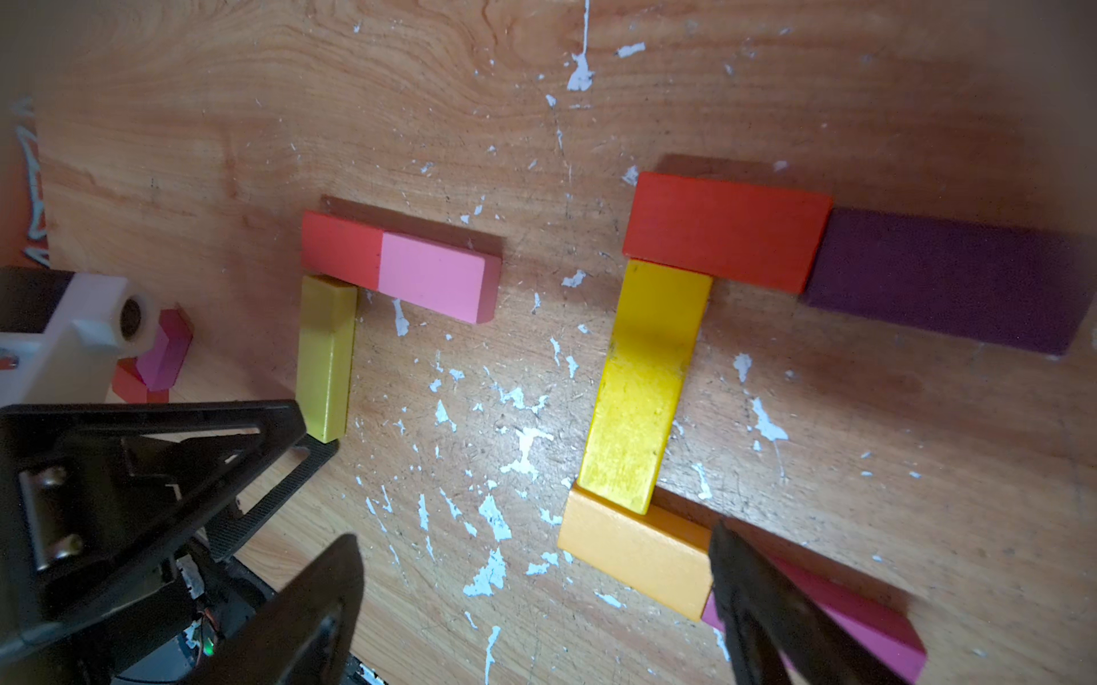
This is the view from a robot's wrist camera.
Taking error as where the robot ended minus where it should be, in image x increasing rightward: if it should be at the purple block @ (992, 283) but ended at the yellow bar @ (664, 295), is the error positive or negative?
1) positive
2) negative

2) negative

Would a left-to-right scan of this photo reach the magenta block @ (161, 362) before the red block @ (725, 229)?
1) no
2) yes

2) yes

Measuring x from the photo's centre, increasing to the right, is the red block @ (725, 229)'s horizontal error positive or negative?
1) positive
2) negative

1) positive

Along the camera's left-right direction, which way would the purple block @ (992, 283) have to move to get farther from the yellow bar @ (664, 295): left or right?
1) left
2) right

2) right

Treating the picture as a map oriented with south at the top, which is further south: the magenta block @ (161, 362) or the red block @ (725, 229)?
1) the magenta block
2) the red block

2) the red block

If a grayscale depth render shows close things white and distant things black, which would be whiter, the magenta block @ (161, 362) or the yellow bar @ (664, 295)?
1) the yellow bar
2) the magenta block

1) the yellow bar

